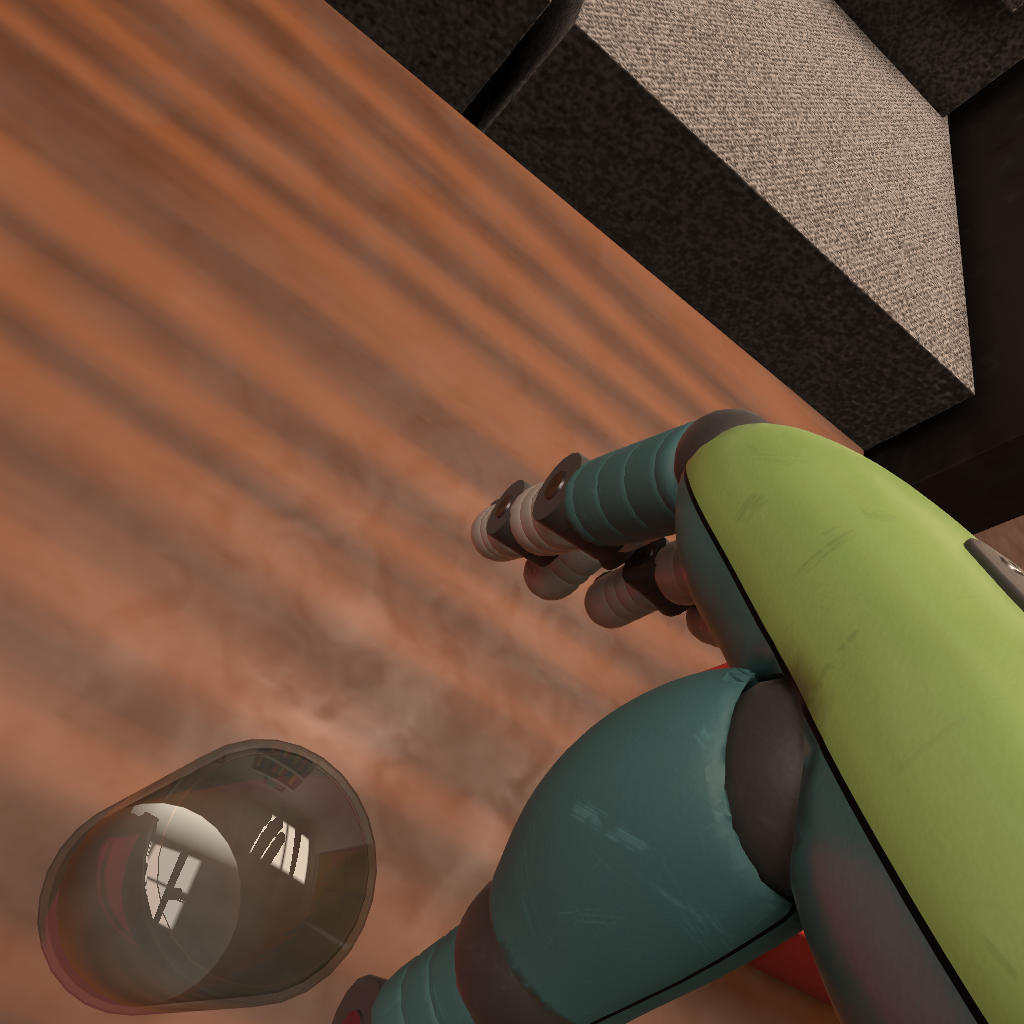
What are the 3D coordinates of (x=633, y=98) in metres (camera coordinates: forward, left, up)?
(0.976, -0.125, 0.425)

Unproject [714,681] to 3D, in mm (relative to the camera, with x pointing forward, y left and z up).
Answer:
(102, -22, -18)

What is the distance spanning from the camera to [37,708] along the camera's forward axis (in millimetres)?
323

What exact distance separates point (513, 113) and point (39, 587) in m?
0.835

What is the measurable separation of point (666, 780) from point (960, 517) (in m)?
1.283

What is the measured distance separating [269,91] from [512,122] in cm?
57.0

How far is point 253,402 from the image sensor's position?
0.424m

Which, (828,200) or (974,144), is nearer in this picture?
(828,200)

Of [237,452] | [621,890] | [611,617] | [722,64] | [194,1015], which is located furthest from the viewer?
[722,64]

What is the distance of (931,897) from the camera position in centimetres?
7.3

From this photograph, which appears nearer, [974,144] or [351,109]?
[351,109]

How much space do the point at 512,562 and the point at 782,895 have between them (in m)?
0.381

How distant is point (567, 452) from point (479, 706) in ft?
0.549

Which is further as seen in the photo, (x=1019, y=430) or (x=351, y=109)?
(x=1019, y=430)

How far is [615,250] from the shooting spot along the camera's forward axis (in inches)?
25.53

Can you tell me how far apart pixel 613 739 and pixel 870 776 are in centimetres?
3.0

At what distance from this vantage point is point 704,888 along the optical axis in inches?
3.72

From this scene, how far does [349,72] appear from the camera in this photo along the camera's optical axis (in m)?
0.555

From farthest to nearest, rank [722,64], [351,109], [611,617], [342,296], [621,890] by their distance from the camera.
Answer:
[722,64], [351,109], [342,296], [611,617], [621,890]

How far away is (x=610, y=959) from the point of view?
0.336ft

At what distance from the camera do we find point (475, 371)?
1.701 ft

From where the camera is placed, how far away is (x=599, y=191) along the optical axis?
1.068 metres

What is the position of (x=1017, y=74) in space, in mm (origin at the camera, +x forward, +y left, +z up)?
(1524, -811, 702)
